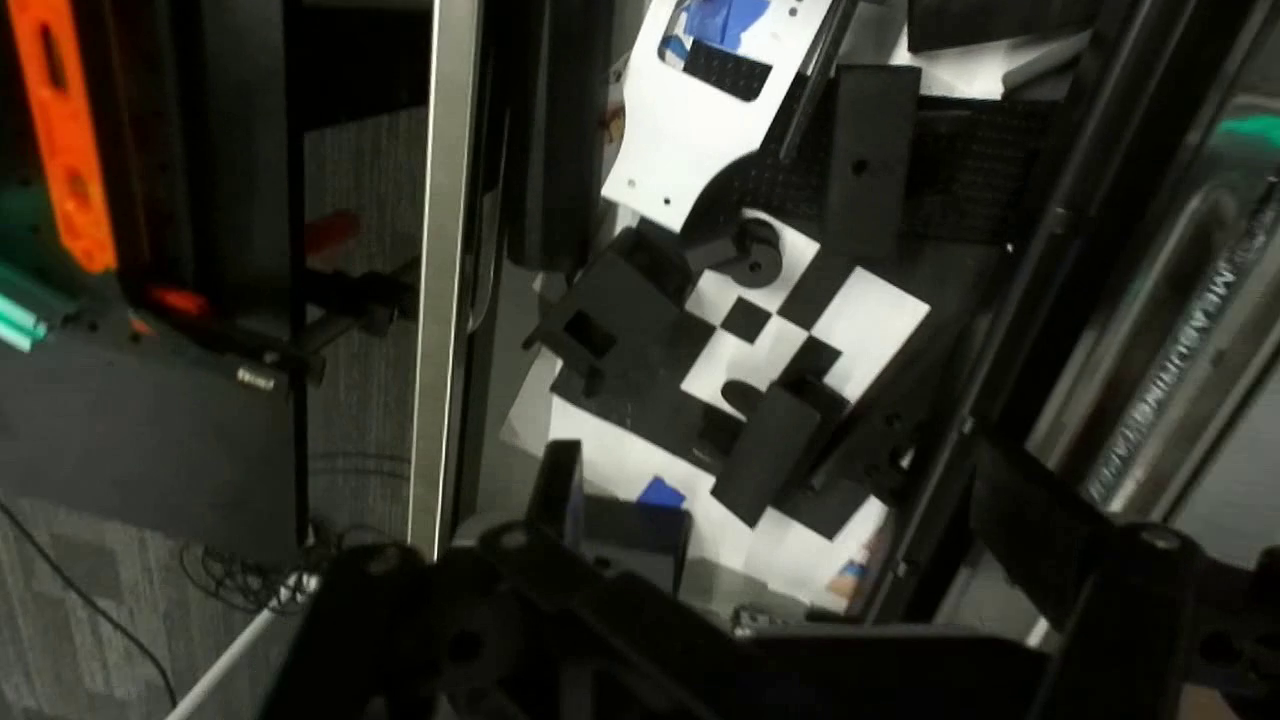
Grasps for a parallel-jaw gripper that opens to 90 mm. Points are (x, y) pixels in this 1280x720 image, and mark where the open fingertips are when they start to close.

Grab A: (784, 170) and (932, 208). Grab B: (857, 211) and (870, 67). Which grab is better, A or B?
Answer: A

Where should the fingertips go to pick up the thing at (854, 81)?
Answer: [[800, 153], [925, 156]]

